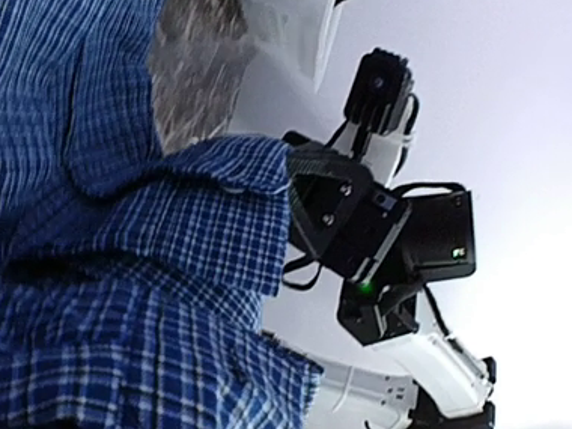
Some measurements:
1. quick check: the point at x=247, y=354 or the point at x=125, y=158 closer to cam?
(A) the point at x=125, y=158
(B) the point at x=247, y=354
B
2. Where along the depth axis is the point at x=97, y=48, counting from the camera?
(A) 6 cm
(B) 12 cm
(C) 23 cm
C
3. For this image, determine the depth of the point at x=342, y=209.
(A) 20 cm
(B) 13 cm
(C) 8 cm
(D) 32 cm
D
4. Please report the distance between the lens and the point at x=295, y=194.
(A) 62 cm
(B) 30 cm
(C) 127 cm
B
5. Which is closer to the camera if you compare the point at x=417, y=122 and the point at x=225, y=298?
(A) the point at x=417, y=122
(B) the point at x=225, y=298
B
